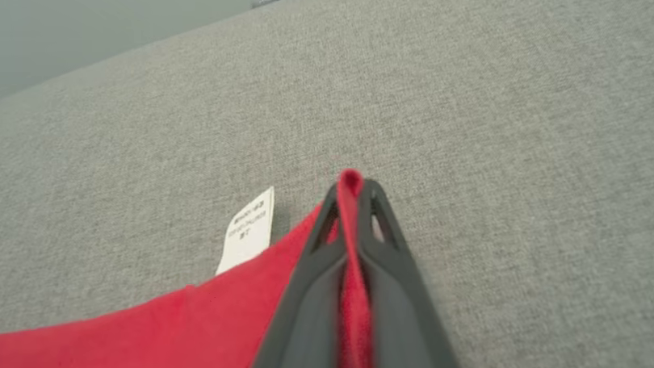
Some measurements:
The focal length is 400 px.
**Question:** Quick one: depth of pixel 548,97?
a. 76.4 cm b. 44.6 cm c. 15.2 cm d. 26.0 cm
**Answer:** c

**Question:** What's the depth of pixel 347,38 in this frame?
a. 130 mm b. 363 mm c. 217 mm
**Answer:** c

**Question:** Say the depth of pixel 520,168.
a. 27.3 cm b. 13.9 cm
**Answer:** b

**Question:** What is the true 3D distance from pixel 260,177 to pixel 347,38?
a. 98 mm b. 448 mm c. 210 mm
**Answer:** a

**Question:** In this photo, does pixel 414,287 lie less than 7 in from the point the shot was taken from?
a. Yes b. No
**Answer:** a

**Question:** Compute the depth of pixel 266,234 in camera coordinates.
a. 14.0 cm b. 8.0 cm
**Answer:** a

